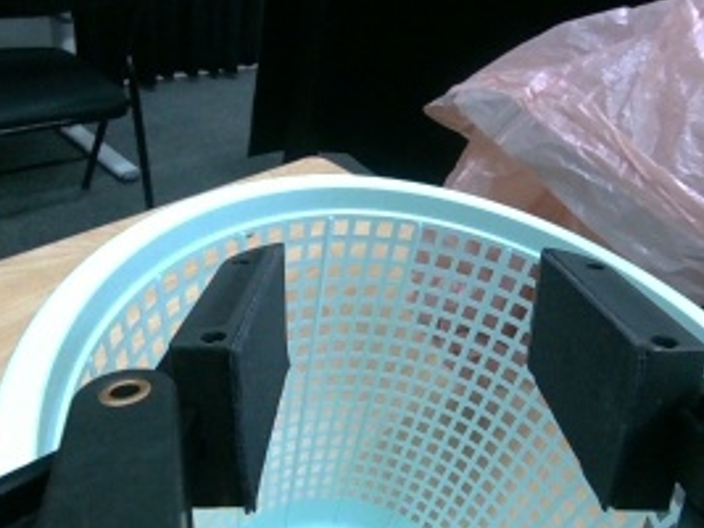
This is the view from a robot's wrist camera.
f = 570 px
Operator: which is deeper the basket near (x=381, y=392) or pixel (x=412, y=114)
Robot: pixel (x=412, y=114)
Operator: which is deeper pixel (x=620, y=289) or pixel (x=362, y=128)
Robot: pixel (x=362, y=128)
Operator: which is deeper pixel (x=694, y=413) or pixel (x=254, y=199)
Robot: pixel (x=254, y=199)
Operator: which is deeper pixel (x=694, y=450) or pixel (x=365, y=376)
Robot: pixel (x=365, y=376)
